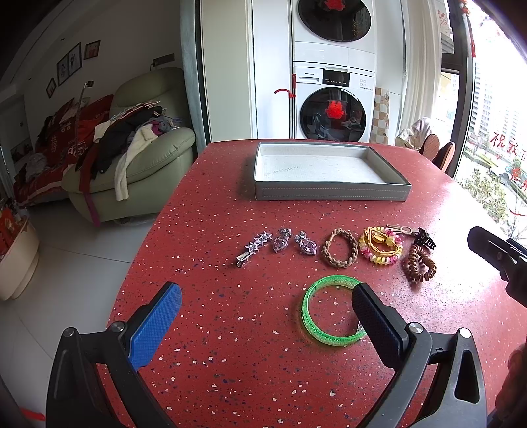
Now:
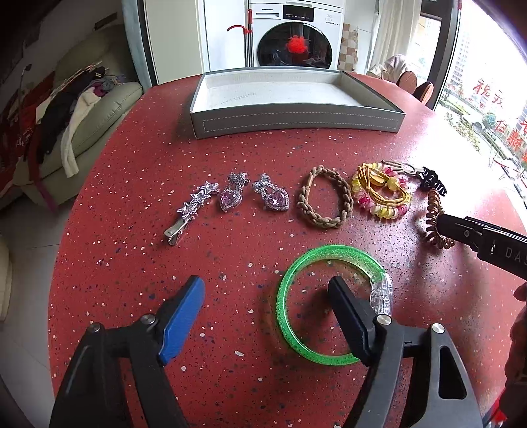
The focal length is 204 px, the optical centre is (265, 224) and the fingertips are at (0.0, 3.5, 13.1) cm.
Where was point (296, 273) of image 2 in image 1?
[316, 290]
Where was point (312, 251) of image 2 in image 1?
[327, 278]
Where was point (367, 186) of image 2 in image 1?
[369, 243]
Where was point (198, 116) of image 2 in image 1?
[259, 184]
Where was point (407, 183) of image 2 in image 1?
[403, 240]
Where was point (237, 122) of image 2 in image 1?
[286, 192]
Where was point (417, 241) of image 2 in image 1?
[403, 280]
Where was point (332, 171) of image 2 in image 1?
[347, 232]
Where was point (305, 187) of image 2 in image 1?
[327, 242]
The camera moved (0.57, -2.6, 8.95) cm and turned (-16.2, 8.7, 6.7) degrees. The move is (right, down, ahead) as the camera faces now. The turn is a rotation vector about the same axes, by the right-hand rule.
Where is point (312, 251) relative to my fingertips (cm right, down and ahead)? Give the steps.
Match in image 1: (327, 278)
Lens distortion: too large to triangulate
Depth by eye ≈ 12.5 cm
Right of the camera = (x - centre x) · depth / focal length = (312 - 265) · 12.5 / 204 = 2.9 cm
Down from the camera = (y - centre y) · depth / focal length = (251 - 224) · 12.5 / 204 = 1.7 cm
From the fingertips = (right, down, depth) - fingertips = (2.9, 1.7, 12.5) - (0.0, 3.5, 13.1) = (2.9, -1.8, -0.6) cm
Between the fingers? no
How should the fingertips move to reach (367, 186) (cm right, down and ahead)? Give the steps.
Match in image 1: (369, 243)
Lens distortion: too large to triangulate
Depth by eye ≈ 15.3 cm
Right of the camera ≈ 8.5 cm
Down from the camera ≈ -3.2 cm
From the fingertips = (right, down, depth) - fingertips = (8.5, -3.2, 15.3) - (0.0, 3.5, 13.1) = (8.5, -6.7, 2.2) cm
Between the fingers? no
